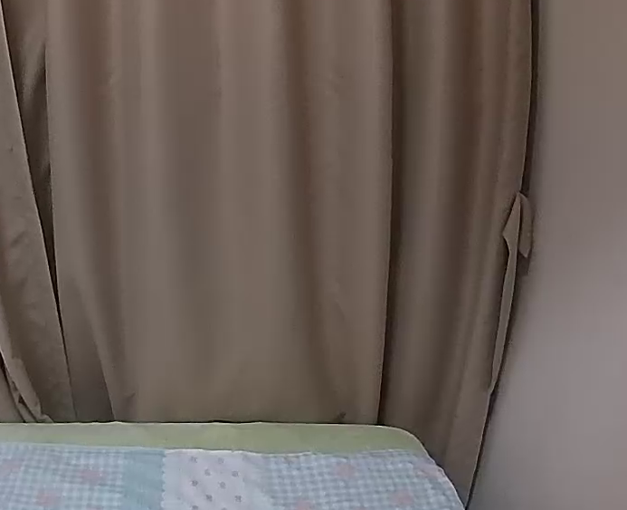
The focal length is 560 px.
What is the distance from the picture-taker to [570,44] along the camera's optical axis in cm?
89.3

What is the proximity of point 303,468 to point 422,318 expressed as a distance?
1.251 ft

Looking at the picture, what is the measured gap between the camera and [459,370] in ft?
3.656

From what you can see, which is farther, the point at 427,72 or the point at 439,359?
the point at 439,359

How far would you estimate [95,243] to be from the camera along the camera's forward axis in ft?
3.133

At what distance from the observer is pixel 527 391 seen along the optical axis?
1.008 meters

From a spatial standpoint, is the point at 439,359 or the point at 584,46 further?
the point at 439,359

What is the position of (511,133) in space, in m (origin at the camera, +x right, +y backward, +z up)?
(0.379, -1.004, 0.245)

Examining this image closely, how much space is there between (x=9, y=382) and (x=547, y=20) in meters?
1.275

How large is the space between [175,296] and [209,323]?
3.42 inches

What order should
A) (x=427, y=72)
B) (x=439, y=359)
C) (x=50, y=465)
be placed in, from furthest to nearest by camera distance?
(x=439, y=359) > (x=427, y=72) > (x=50, y=465)

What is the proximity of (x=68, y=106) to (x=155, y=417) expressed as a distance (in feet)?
2.028

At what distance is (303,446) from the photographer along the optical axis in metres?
1.000

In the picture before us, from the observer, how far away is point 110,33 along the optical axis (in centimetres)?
86.9

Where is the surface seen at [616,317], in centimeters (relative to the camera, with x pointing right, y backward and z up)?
(48.1, -78.3, -6.6)

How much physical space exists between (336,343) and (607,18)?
2.642ft

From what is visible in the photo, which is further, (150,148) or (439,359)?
(439,359)

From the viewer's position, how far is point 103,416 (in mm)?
1057

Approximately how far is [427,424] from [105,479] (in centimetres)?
69.2

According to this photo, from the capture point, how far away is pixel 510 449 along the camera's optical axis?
102.9 cm

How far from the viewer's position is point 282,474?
2.973 ft

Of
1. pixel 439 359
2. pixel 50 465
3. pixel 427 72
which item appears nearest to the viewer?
pixel 50 465

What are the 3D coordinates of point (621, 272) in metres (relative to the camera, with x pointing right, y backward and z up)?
(0.484, -0.781, 0.003)
